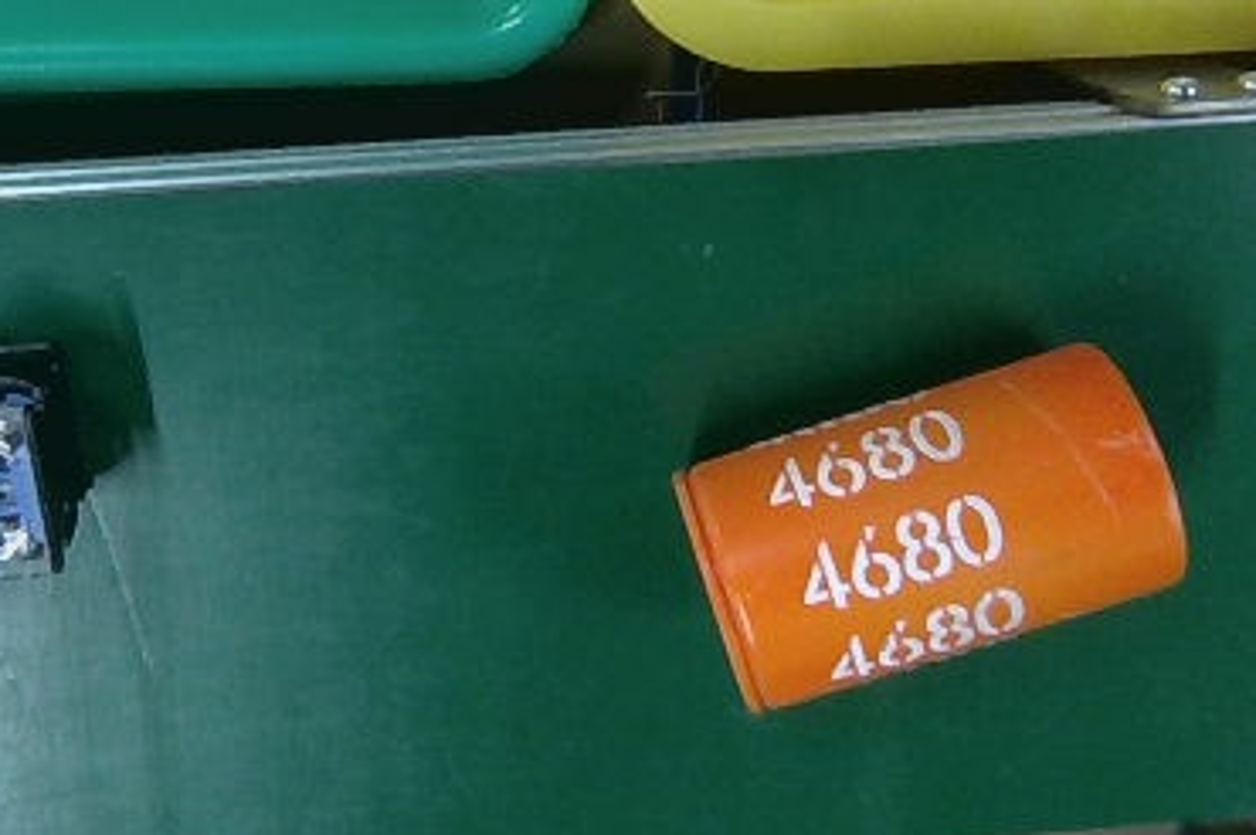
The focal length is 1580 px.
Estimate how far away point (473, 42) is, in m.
0.316
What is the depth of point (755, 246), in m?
0.286
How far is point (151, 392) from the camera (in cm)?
28.7
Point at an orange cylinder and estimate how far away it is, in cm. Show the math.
Position in the image: (925, 527)
Endpoints: (709, 597), (1162, 452)
Size in pixels = sqrt((1162 - 709)**2 + (597 - 452)**2) = 476 px
Actual size ~ 8.2 cm
Distance = focal length * actual size / size in pixels = 1580 * 8.2 / 476 = 27.2 cm
